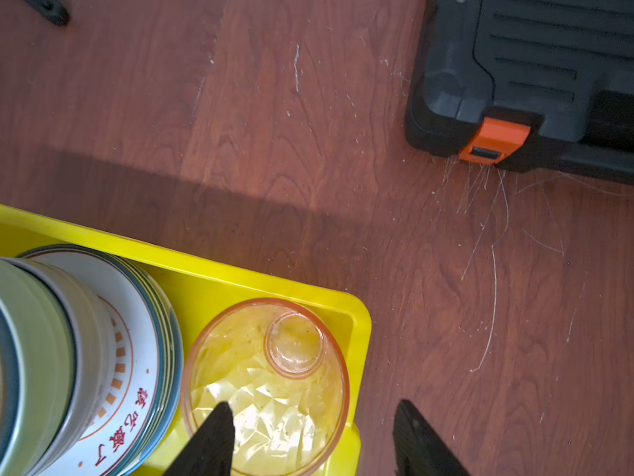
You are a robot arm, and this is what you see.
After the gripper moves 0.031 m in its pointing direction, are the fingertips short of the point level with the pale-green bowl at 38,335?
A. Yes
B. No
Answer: A
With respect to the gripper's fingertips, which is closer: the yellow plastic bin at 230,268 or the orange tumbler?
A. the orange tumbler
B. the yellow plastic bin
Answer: A
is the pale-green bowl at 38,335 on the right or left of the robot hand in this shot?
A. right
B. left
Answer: B
